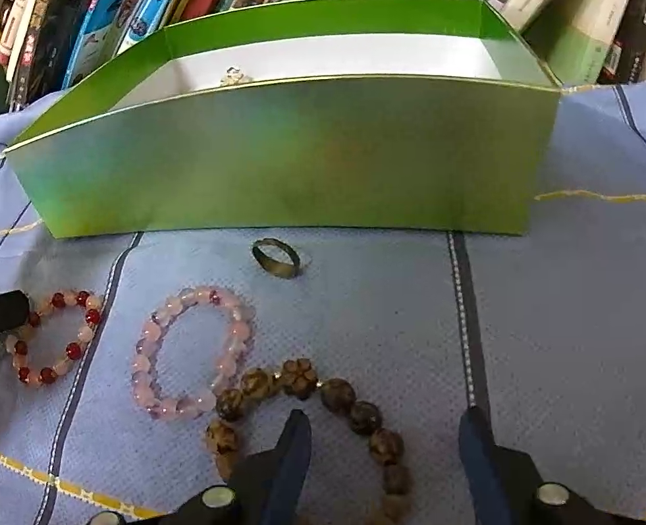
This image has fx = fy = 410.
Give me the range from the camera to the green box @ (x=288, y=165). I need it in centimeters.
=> 16
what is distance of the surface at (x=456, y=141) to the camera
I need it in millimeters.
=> 140
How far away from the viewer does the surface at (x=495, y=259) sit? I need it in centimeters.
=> 16
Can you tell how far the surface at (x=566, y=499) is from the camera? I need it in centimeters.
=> 6
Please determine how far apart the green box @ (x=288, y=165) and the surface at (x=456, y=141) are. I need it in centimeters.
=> 7
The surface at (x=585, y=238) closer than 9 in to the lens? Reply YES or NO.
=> YES
